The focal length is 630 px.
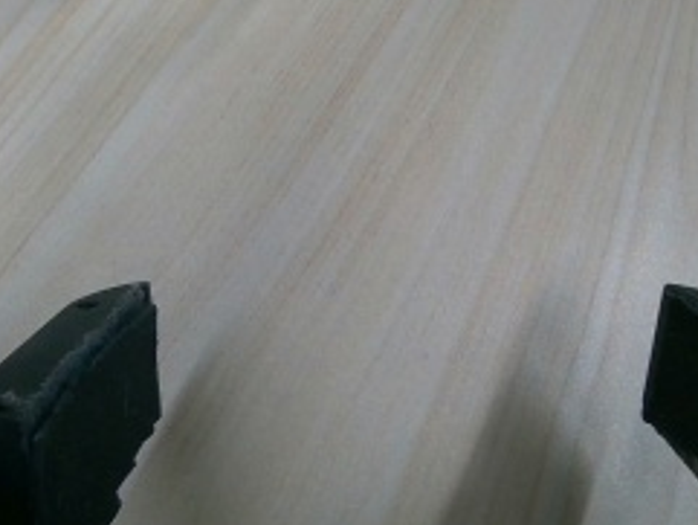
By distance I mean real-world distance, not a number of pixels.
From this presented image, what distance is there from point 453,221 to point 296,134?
0.126 feet

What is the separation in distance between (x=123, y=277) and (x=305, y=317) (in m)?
0.036

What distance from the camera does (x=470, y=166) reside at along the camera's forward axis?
0.449ft

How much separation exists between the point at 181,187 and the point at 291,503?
0.065 m

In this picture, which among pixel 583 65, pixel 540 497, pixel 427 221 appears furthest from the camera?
pixel 583 65

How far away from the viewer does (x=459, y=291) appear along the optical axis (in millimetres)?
125

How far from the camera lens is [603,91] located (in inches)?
5.83

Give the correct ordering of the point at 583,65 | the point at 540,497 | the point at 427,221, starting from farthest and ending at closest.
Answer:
the point at 583,65 → the point at 427,221 → the point at 540,497

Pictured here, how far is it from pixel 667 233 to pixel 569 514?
64 millimetres

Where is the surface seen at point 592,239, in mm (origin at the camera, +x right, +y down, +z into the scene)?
(51, -5, 132)

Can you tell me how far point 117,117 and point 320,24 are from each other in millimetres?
51

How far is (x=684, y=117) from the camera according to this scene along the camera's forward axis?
0.147 meters

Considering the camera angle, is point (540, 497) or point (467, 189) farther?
point (467, 189)

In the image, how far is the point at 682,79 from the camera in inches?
5.98

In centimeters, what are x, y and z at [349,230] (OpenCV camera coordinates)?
(0.0, -0.6, 12.8)

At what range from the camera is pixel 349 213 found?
0.130m

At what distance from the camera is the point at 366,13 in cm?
15.2

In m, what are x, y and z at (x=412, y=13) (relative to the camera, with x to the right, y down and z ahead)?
(0.015, -0.060, 0.153)

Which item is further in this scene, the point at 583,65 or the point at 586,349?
the point at 583,65

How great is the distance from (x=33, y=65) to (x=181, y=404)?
83 millimetres

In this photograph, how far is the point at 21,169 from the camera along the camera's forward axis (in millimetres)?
127

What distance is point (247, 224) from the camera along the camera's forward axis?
0.127 metres

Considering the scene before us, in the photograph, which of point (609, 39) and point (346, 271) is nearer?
point (346, 271)
